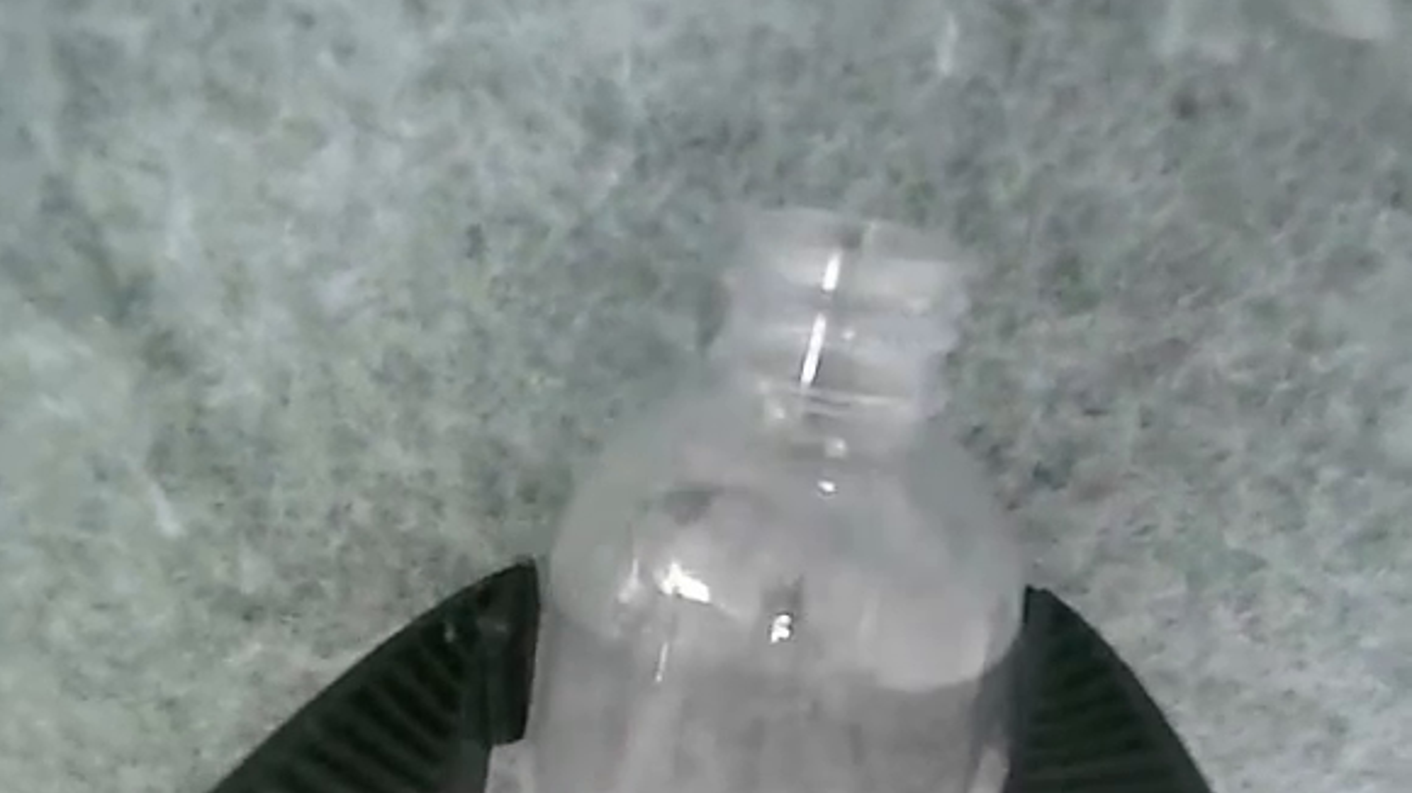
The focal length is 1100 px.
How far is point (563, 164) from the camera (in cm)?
11.0
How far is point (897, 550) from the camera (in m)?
0.116
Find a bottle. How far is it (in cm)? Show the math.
Location: (819, 514)
Edge pixels: (546, 596), (1006, 653)
Span in pixels = sqrt((1006 - 546)^2 + (653 - 596)^2) = 464 px
True span ≈ 5.0 cm
Distance = focal length * true span / span in pixels = 1100 * 5.0 / 464 = 11.9 cm
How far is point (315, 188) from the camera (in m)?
0.110
